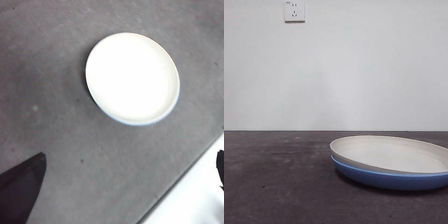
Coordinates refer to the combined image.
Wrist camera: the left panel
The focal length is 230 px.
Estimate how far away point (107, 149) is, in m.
0.456
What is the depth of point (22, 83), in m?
0.452
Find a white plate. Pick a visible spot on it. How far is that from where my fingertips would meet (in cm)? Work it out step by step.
Where the fingertips would meet: pixel (134, 157), depth ~ 12.3 cm
White plate: pixel (132, 77), depth ~ 50.5 cm
Forward = object depth - fingertip depth = 50.5 - 12.3 = 38.2 cm
Right of the fingertips ~ 0.0 cm
Down from the fingertips ~ -8.3 cm
Distance = sqrt(forward**2 + right**2 + down**2) = sqrt(38.2**2 + 0.0**2 + (-8.3)**2) = 39.1 cm
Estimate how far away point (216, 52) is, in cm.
58.7
